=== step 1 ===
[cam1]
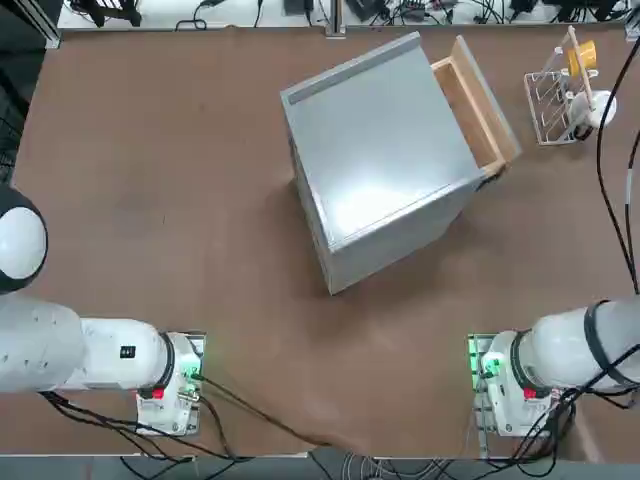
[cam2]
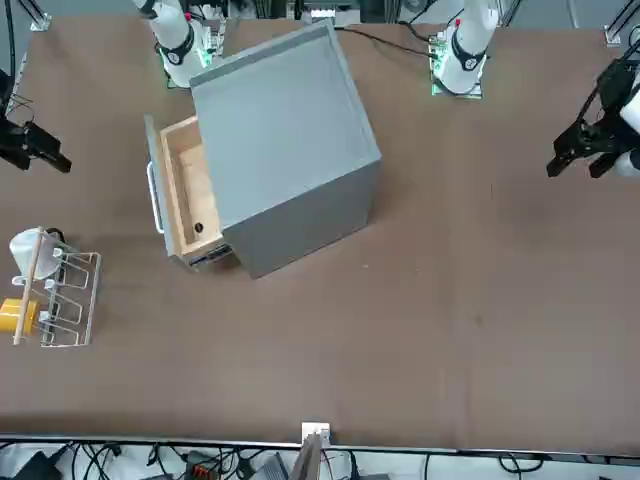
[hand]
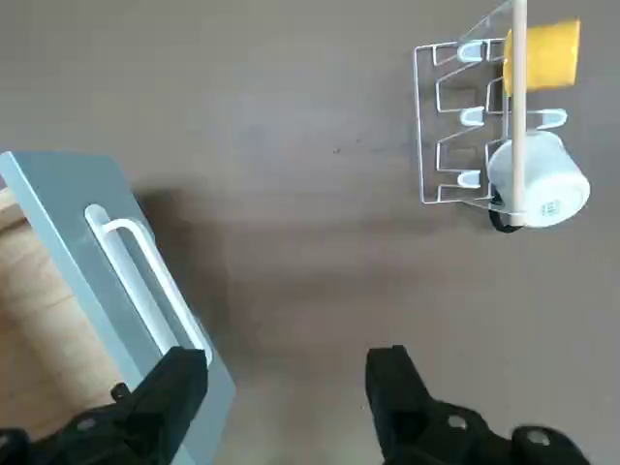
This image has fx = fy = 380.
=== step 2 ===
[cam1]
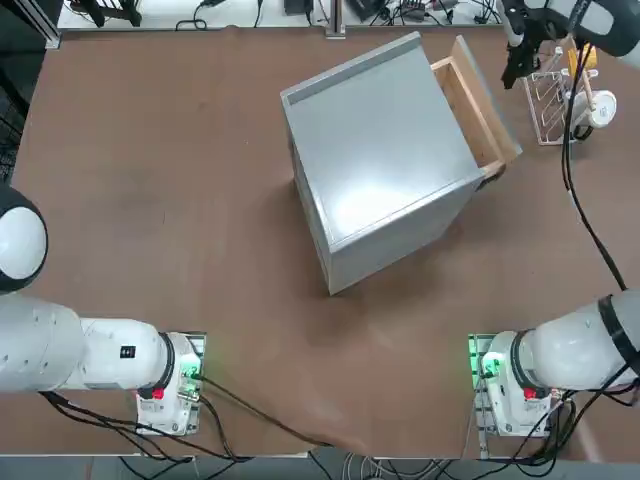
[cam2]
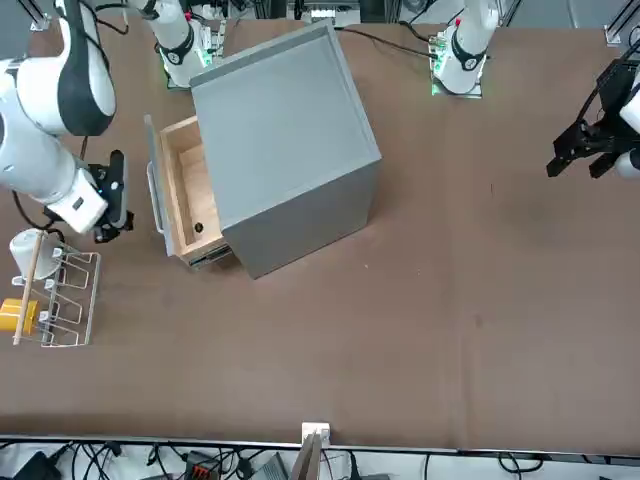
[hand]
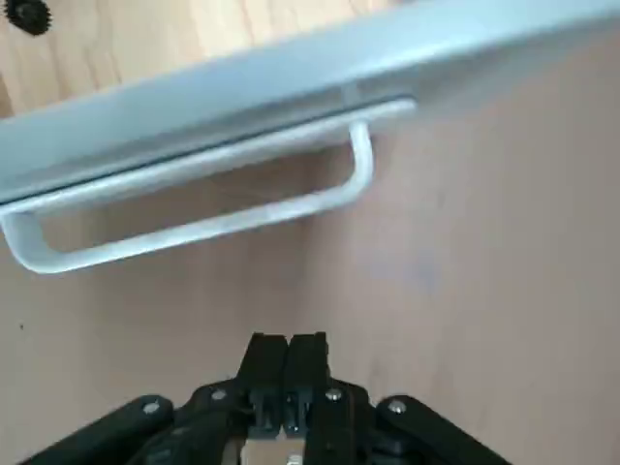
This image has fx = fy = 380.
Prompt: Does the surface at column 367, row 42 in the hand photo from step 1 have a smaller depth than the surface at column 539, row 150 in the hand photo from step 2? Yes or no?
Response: No.

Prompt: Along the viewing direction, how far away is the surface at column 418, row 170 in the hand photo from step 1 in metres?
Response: About 0.575 metres.

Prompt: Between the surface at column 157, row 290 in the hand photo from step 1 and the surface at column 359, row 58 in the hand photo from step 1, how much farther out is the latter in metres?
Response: About 0.174 metres.

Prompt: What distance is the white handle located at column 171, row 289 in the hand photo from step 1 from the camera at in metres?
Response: About 0.344 metres.

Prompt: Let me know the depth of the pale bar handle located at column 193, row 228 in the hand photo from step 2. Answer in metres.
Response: About 0.159 metres.

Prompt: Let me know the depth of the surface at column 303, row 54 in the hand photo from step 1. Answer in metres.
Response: About 0.541 metres.

